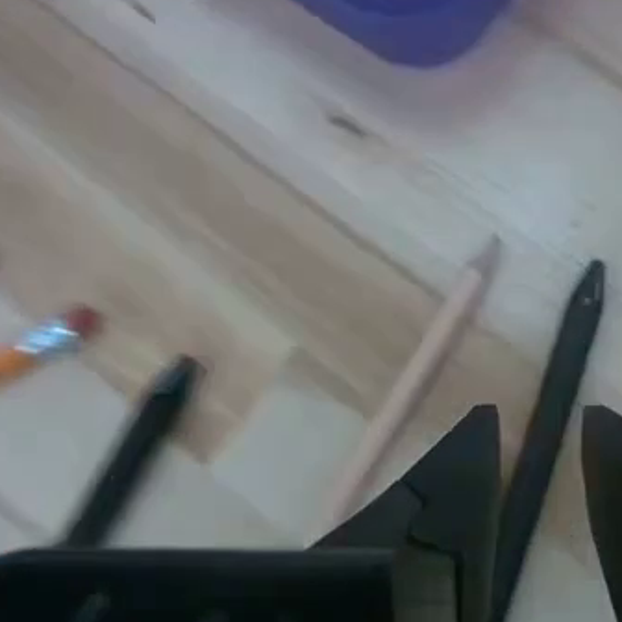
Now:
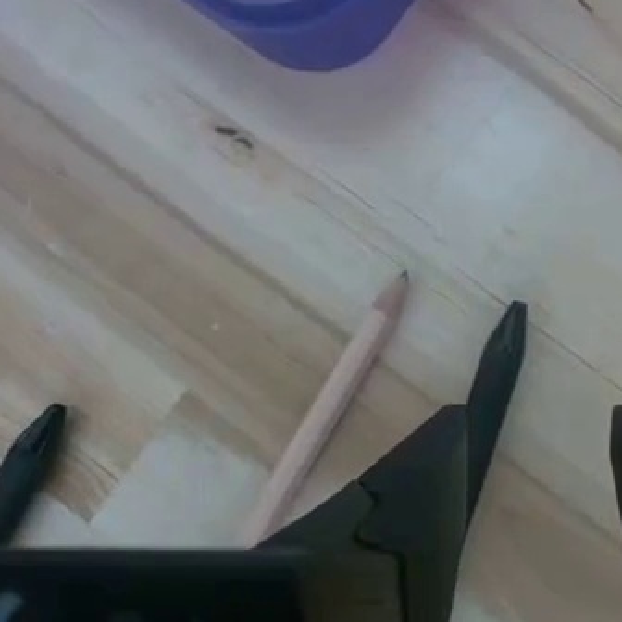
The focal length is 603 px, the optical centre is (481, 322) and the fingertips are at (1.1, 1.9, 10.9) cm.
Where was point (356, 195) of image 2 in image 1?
[452, 174]
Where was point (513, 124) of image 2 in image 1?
[590, 113]
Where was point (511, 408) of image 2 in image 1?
[591, 357]
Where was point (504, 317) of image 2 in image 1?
[585, 275]
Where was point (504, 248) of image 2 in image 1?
[582, 219]
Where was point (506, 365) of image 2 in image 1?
[586, 319]
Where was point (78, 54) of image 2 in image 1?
[215, 60]
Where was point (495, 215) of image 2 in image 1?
[574, 190]
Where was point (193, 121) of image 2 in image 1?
[311, 114]
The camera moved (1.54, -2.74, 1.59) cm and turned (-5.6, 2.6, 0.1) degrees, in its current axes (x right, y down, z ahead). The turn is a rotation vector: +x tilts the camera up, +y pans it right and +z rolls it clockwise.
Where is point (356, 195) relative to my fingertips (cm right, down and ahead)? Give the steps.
Match in image 1: (452, 174)
Lens distortion: small
Corrected for the turn = (452, 174) rotated by (5.6, -2.6, -0.1) degrees = (423, 109)
Parallax in y = 109 − 195 = -86 px
Pixels from centre = 109 − 322 = -213 px
Depth = (focal length × move down − pixels from centre × move ahead) ÷ parallax = (603 × (-2.74) − (-213) × 1.59) ÷ (-86) = (-1652.22 − (-338.67)) ÷ (-86) = -1313.55 ÷ (-86) = 15.3 cm
Right of the camera = (x − centre x) × depth ÷ focal length = (356 − 481) × 15.3 ÷ 603 = -3.2 cm
Down from the camera = (y − centre y) × depth ÷ focal length = (195 − 322) × 15.3 ÷ 603 = -3.2 cm
From the fingertips = (right, down, depth) − fingertips = (-3.2, -3.2, 15.3) − (1.1, 1.9, 10.9) = (-4.3, -5.1, 4.4) cm
Between the fingers? no
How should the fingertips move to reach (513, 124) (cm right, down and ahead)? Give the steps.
Match in image 1: (590, 113)
Lens distortion: small
Corrected for the turn = (590, 113) rotated by (5.6, -2.6, -0.1) degrees = (565, 46)
Parallax in y = 46 − 124 = -78 px
Pixels from centre = 46 − 322 = -276 px
Depth = (focal length × move down − pixels from centre × move ahead) ÷ parallax = (603 × (-2.74) − (-276) × 1.59) ÷ (-78) = (-1652.22 − (-438.84)) ÷ (-78) = -1213.38 ÷ (-78) = 15.6 cm
Right of the camera = (x − centre x) × depth ÷ focal length = (513 − 481) × 15.6 ÷ 603 = 0.8 cm
Down from the camera = (y − centre y) × depth ÷ focal length = (124 − 322) × 15.6 ÷ 603 = -5.1 cm
From the fingertips = (right, down, depth) − fingertips = (0.8, -5.1, 15.6) − (1.1, 1.9, 10.9) = (-0.3, -7.0, 4.7) cm
Between the fingers? no
